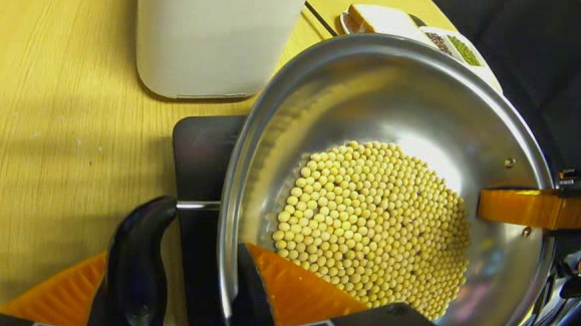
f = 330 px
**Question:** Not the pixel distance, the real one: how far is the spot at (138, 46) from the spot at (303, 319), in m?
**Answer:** The distance separating the spot at (138, 46) and the spot at (303, 319) is roughly 0.247 m.

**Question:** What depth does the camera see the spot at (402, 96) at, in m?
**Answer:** The z-distance from the camera to the spot at (402, 96) is 0.227 m.

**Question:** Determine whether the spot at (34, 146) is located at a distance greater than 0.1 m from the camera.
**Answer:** Yes.

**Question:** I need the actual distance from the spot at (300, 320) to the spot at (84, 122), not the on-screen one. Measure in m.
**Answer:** The distance from the spot at (300, 320) to the spot at (84, 122) is 0.239 m.

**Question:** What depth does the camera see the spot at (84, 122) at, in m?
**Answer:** From the viewpoint of this photo, the spot at (84, 122) is 0.224 m away.

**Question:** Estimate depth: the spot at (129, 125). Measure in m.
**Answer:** The camera is separated from the spot at (129, 125) by 0.240 m.

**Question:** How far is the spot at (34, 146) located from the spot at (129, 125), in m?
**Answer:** The spot at (129, 125) lies at a distance from the spot at (34, 146) of about 0.086 m.

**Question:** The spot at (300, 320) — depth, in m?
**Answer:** Looking through the camera, the spot at (300, 320) is about 0.090 m away.

